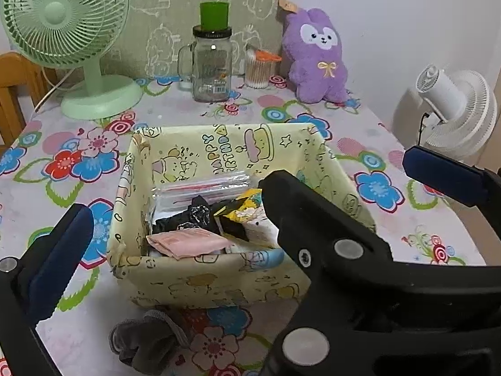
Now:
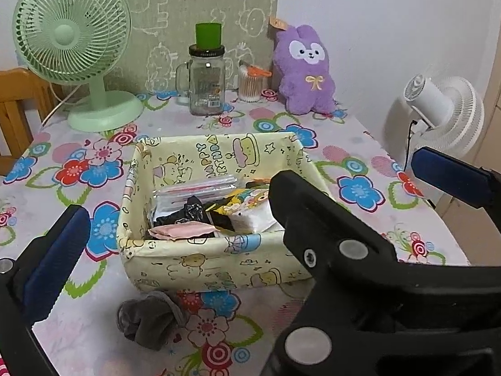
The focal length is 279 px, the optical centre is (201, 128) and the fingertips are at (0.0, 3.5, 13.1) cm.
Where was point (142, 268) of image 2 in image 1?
[139, 287]
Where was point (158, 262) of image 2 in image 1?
[158, 282]
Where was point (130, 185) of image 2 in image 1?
[125, 185]
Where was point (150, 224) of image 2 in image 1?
[149, 229]
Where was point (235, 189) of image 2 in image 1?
[247, 188]
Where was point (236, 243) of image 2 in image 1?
[254, 261]
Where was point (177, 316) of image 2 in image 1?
[179, 337]
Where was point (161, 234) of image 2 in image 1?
[161, 246]
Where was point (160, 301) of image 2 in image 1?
[160, 322]
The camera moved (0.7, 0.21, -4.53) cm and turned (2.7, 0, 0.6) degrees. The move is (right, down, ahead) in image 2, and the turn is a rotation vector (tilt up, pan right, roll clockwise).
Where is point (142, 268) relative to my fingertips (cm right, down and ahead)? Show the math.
Same point in image 1: (139, 287)
Lens distortion: too large to triangulate
Depth by eye ≈ 20.5 cm
Right of the camera ≈ -4.9 cm
Down from the camera ≈ 11.5 cm
Offset = (right, down, depth) - fingertips = (-4.9, 11.5, 20.5) - (0.0, 3.5, 13.1) = (-4.9, 8.0, 7.4) cm
Between the fingers? no
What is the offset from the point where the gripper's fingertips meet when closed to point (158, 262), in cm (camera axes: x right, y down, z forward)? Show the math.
Same point in image 1: (158, 282)
Lens distortion: too large to triangulate
Depth by eye ≈ 20.3 cm
Right of the camera ≈ -3.5 cm
Down from the camera ≈ 10.7 cm
Offset = (right, down, depth) - fingertips = (-3.5, 10.7, 20.3) - (0.0, 3.5, 13.1) = (-3.5, 7.2, 7.2) cm
Between the fingers? no
